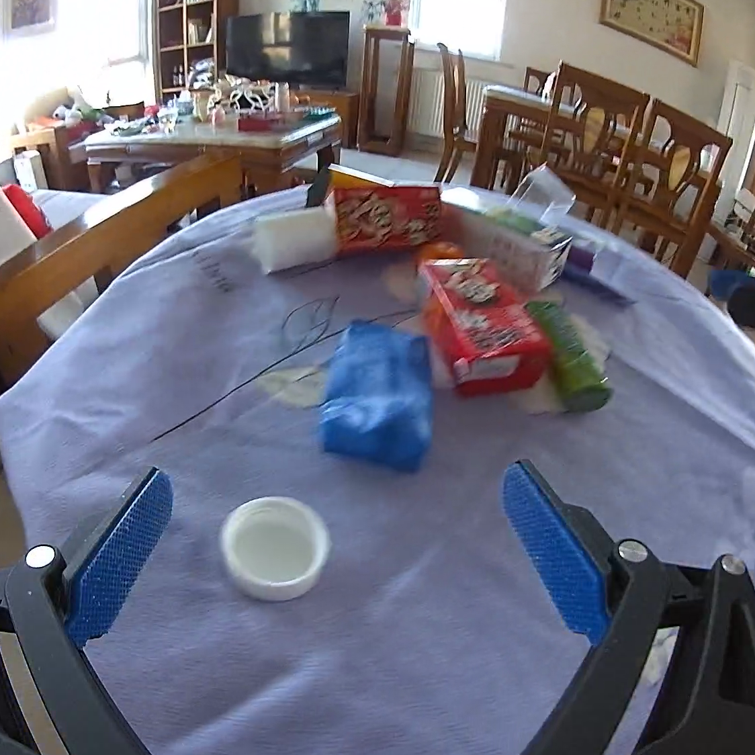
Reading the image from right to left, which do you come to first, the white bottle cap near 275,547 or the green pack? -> The green pack.
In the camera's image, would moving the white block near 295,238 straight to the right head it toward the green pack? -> Yes.
